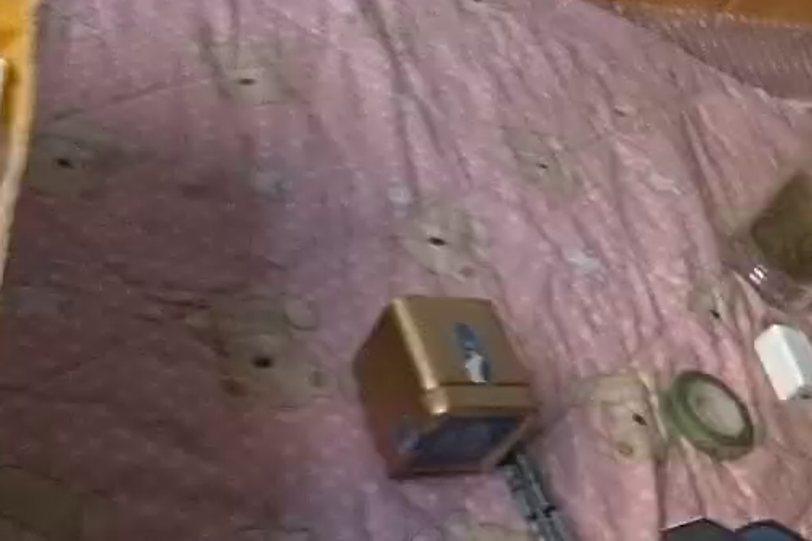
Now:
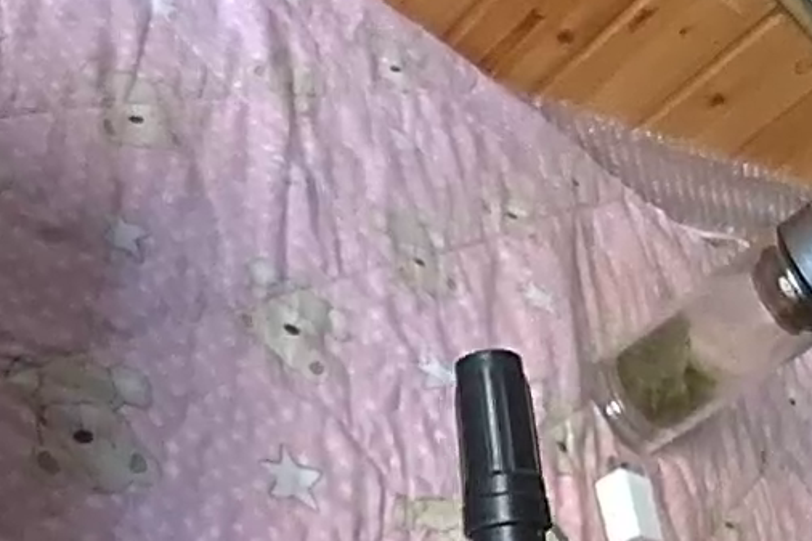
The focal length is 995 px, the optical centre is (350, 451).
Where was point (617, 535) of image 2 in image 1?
[783, 388]
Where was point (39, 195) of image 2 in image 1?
[174, 160]
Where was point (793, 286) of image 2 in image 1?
out of view
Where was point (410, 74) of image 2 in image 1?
[492, 2]
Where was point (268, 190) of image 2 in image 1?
[387, 123]
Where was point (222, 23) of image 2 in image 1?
out of view
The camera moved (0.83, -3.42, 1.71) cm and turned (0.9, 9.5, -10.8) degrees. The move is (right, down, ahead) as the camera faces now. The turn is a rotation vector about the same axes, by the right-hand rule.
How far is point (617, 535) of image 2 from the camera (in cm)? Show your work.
Match in image 1: (783, 388)
Lens distortion: too large to triangulate
Estimated depth ≈ 52.6 cm
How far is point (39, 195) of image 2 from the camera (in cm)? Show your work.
Match in image 1: (174, 160)
Lens distortion: too large to triangulate
Estimated depth ≈ 39.0 cm
